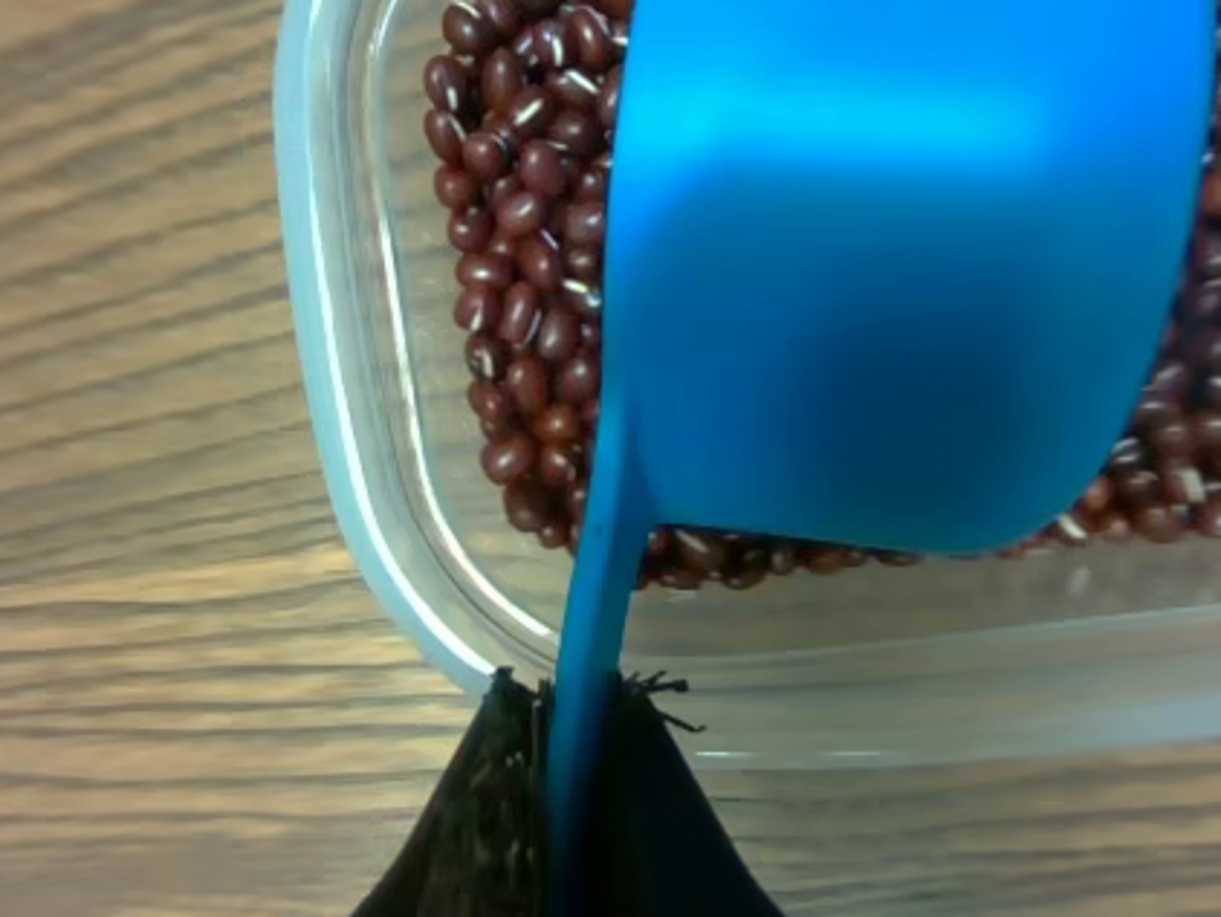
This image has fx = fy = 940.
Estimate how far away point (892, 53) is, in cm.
8.0
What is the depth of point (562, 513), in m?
0.133
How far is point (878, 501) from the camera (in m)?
0.090
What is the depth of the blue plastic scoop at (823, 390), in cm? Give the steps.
True size ≈ 4.8 cm
Edges: (602, 366), (1125, 424)
Size in the image = sqrt((1125 - 602)^2 + (424 - 366)^2) = 526 px
Distance from the camera = focal length * true size / size in the image = 940 * 4.8 / 526 = 8.6 cm
